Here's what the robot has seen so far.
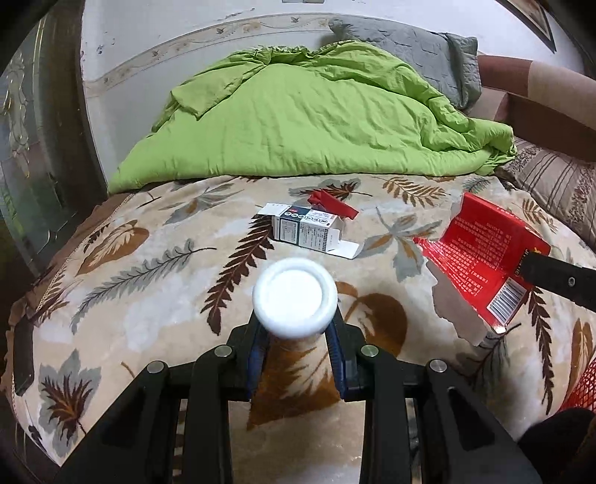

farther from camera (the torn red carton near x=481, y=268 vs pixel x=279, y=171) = Pixel x=279, y=171.
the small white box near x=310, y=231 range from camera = 11.1 inches.
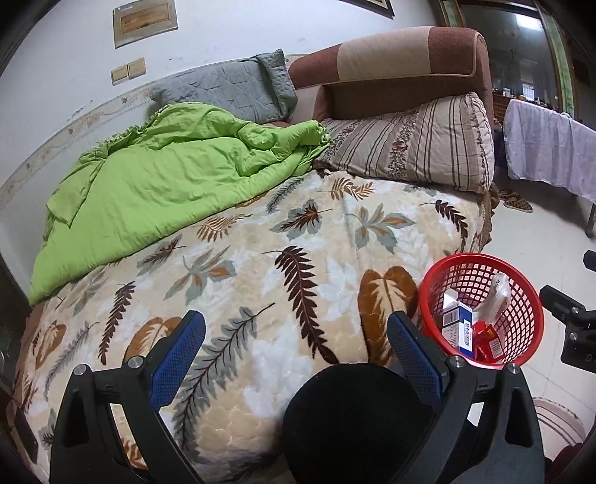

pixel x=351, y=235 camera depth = 16.1 inches.
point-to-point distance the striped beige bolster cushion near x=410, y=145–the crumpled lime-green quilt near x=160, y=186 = 30.9 inches.
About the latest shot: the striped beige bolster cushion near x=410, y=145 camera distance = 22.0 inches.
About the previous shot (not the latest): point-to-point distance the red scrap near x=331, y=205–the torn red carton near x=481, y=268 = 8.1 inches.
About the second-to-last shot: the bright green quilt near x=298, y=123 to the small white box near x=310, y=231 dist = 14.9 inches.
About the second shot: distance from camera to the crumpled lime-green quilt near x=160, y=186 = 25.1 inches.
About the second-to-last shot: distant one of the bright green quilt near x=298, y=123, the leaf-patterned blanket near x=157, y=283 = The bright green quilt.
